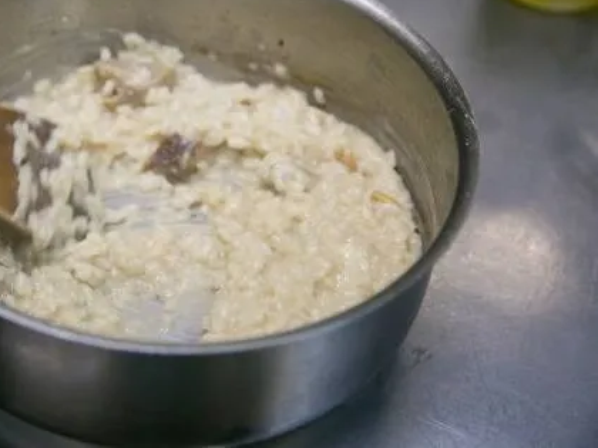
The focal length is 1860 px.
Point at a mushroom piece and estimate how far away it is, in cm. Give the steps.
Position in the image: (174, 158)
Edges: (145, 168), (198, 148)
Span in pixels = √((198 − 145)² + (168 − 148)²) = 57 px
Physical span ≈ 2.3 cm
Depth = focal length × physical span / span in pixels = 1860 × 2.3 / 57 = 75.1 cm
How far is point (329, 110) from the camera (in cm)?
79.9
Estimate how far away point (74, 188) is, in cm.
72.6
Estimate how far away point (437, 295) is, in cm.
73.9
